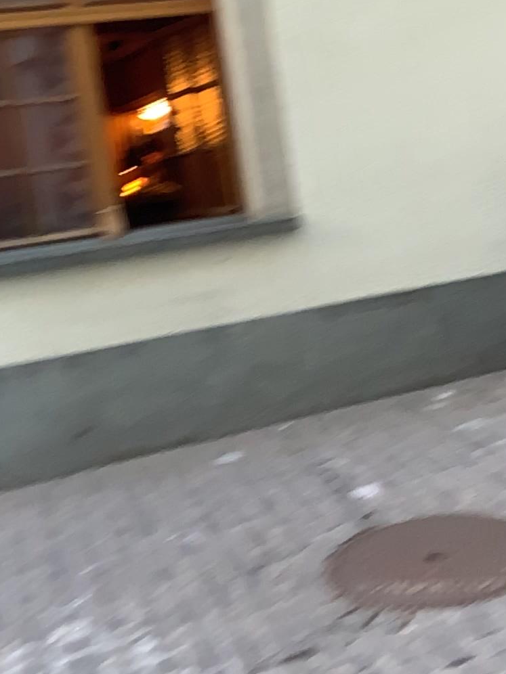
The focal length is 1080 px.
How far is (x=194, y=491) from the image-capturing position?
459cm

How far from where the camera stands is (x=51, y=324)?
506 cm

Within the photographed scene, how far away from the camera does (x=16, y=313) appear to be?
5007 mm

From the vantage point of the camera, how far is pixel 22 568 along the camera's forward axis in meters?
4.06

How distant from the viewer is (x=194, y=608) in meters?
3.47

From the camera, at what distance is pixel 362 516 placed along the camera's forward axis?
3.98 meters

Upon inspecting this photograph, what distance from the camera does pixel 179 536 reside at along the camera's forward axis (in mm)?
4093

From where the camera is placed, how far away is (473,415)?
16.3ft
